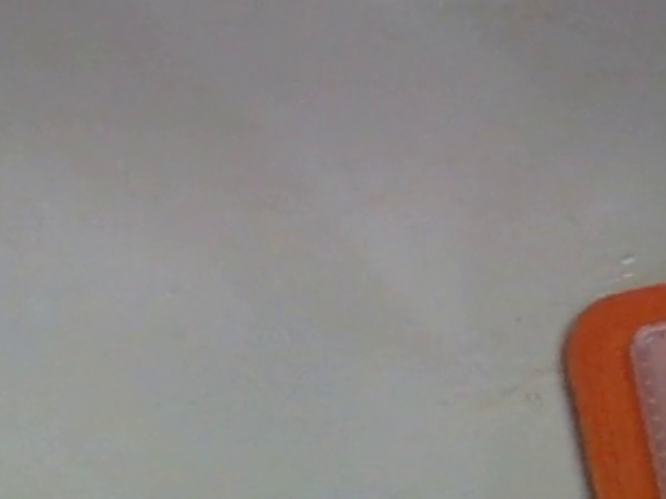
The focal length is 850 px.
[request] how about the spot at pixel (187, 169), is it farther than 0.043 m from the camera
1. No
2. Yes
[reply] 2
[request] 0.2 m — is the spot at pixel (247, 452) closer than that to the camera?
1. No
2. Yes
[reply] 2
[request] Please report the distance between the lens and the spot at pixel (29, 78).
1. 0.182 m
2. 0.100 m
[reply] 2
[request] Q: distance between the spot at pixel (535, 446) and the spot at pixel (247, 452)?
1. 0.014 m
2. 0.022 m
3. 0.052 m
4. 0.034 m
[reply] 4
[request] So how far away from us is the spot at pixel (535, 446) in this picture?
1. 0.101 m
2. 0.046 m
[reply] 1
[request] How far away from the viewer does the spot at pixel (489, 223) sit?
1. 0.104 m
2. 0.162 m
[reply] 1
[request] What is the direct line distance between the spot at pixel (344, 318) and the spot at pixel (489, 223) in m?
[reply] 0.021 m.
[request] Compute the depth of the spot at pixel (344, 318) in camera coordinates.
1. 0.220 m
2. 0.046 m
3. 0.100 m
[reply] 3
